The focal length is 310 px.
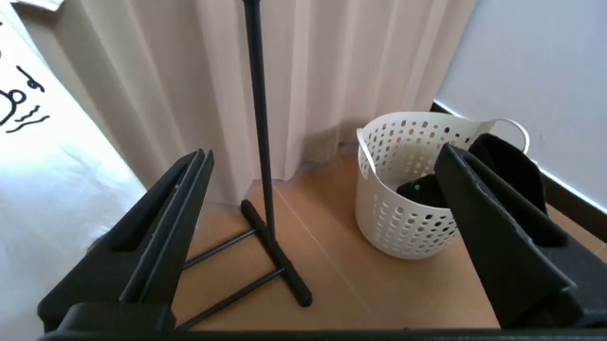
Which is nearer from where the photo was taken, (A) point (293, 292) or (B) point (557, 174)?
(A) point (293, 292)

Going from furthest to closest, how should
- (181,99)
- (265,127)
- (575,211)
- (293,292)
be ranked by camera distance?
1. (575,211)
2. (293,292)
3. (181,99)
4. (265,127)

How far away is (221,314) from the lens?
856 mm

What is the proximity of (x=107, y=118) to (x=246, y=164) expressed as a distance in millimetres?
453

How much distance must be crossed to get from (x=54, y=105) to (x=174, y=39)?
11.31 inches

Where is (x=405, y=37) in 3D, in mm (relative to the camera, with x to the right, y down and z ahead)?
(352, -439, 1034)

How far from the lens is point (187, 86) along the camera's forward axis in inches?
28.55

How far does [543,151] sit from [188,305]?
50.36 inches

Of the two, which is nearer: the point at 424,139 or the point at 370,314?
the point at 370,314

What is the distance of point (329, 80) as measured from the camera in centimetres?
94.3

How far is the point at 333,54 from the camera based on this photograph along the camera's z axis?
0.881 m

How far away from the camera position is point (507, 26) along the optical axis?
1.037 metres

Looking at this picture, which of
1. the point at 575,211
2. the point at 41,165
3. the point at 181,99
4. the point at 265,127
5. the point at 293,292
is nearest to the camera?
the point at 41,165

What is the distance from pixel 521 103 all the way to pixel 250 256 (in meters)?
1.076

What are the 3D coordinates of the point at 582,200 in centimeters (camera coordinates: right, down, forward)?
(95.6, 10.8, 103.7)

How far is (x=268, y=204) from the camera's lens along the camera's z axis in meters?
0.797

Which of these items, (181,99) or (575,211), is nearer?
(181,99)

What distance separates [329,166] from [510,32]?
77.3 cm

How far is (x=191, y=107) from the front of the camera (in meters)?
0.771

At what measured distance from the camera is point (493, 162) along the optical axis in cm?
76.1

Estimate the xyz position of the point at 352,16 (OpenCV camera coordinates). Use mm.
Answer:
(138, -402, 818)

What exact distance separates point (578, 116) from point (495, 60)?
320 mm

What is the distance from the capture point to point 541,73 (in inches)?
39.63
